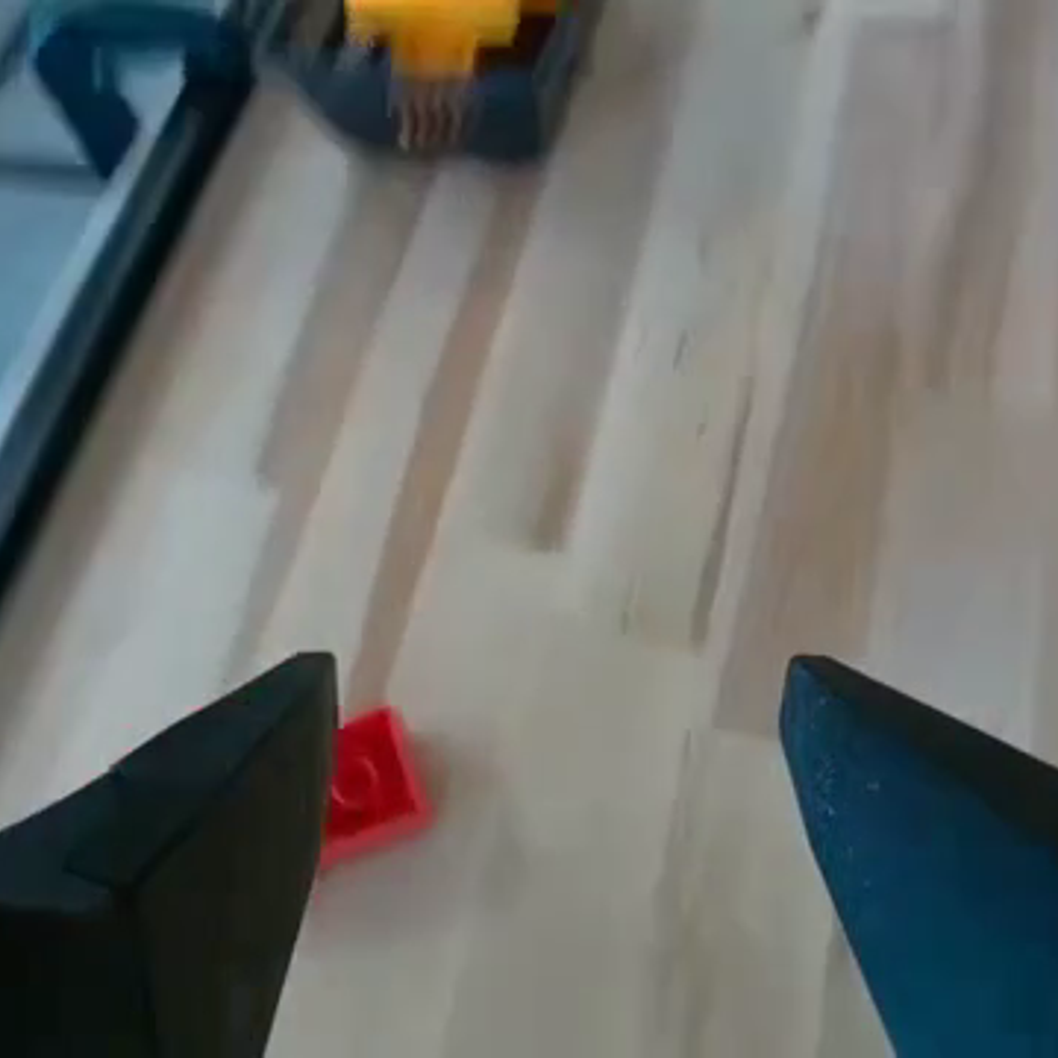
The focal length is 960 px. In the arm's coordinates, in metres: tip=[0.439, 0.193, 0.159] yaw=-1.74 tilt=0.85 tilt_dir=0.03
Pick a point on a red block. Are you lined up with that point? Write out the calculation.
Red block: pixel (377, 803)
Going straight down, the gripper lands at: (669, 887)
Offset right in the image ~ -0.076 m
Offset up in the image ~ 0.021 m
Image right, in the arm's axes = (cos(yaw), sin(yaw)) = (cos(-1.74), sin(-1.74)) = (-0.168, -0.986)
Image up, in the arm's axes = (-sin(yaw), cos(yaw)) = (0.986, -0.168)
Move = offset right * image right + offset up * image up = -0.076 * (-0.168, -0.986) + 0.021 * (0.986, -0.168) = (0.033, 0.071) m
Goal = tip + move = (0.439, 0.193) + (0.033, 0.071) = (0.472, 0.264) m
Distance to move = sqrt(0.033**2 + 0.071**2) = 0.078 m
Lined up (within 0.02 m)? 0.078 >= 0.02, so no
